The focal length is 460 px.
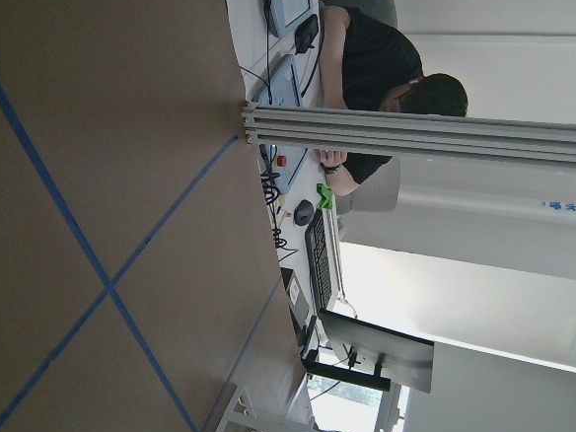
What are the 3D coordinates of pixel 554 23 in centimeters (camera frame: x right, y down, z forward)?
(128.0, -92.6, 221.7)

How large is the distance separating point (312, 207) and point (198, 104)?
80.6 centimetres

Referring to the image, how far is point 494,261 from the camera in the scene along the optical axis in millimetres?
2435

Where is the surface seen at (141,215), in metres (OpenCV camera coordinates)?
(-0.188, -0.001, 0.587)

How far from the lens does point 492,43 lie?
7.794 ft

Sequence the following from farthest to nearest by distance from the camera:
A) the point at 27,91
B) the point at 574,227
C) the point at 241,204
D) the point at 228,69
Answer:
1. the point at 574,227
2. the point at 241,204
3. the point at 228,69
4. the point at 27,91

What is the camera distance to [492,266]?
7.937 ft

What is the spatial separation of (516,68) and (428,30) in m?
0.497

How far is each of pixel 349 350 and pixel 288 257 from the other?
13.86 inches

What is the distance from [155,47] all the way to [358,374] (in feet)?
3.766

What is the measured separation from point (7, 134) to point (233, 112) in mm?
402

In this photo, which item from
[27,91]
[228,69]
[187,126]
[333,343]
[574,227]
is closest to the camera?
[27,91]

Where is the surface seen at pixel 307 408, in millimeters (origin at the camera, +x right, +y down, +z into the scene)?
(61, 613, 1444)

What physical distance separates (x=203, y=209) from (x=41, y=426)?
362 millimetres

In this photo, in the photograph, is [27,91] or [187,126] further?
[187,126]

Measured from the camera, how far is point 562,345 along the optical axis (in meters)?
2.653

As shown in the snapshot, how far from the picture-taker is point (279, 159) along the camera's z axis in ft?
3.657

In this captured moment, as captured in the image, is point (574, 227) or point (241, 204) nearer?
point (241, 204)

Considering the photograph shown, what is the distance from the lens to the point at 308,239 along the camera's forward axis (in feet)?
4.997

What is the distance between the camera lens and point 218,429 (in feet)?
2.839

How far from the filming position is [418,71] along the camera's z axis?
1.501 metres

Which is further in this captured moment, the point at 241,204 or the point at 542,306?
the point at 542,306

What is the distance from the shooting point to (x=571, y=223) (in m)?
2.451
